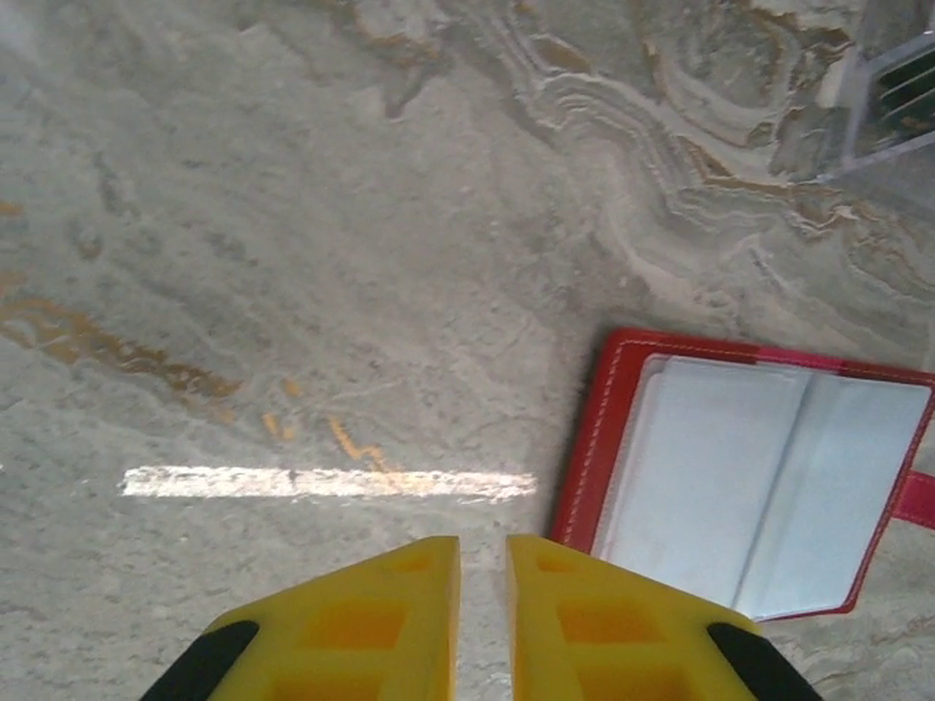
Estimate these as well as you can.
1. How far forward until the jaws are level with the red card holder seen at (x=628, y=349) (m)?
0.068
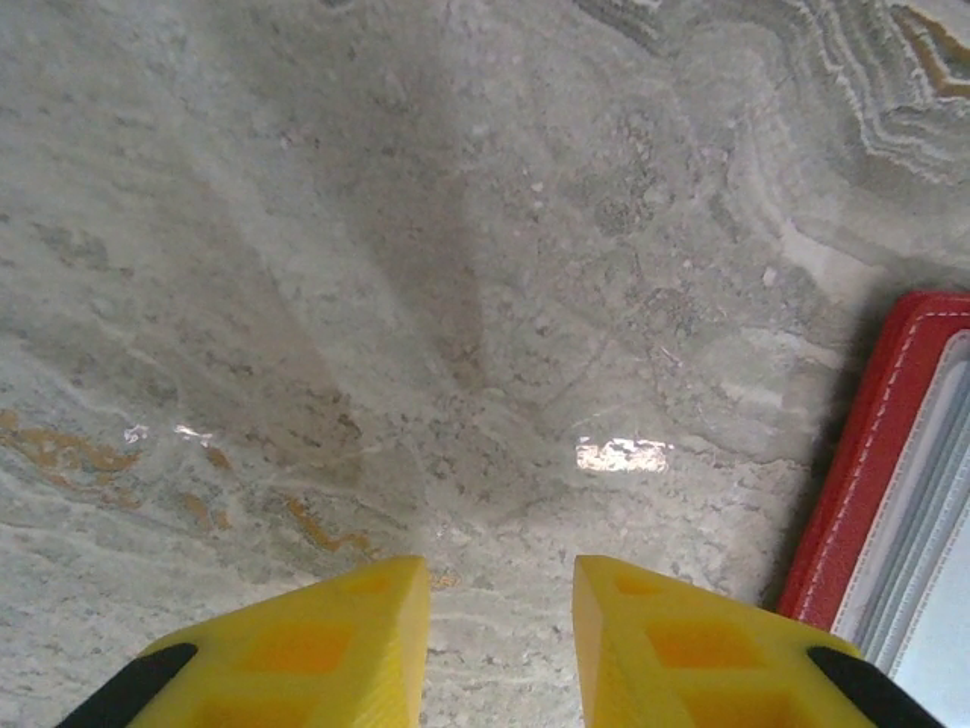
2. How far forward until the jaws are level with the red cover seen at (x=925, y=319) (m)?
0.021
